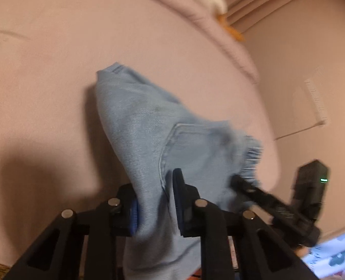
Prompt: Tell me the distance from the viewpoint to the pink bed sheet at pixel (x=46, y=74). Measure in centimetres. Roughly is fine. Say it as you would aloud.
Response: Twelve centimetres.

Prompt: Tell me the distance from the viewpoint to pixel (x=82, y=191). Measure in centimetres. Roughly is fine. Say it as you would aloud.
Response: Twelve centimetres.

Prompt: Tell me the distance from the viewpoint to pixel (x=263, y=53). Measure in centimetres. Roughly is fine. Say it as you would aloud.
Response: One hundred fifteen centimetres.

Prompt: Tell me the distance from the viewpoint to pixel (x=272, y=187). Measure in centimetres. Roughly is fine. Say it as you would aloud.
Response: Fifty-six centimetres.

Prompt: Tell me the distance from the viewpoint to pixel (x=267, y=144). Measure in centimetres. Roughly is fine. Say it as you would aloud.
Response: Sixty-two centimetres.

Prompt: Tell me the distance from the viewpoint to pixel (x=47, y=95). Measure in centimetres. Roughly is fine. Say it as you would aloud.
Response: Twelve centimetres.

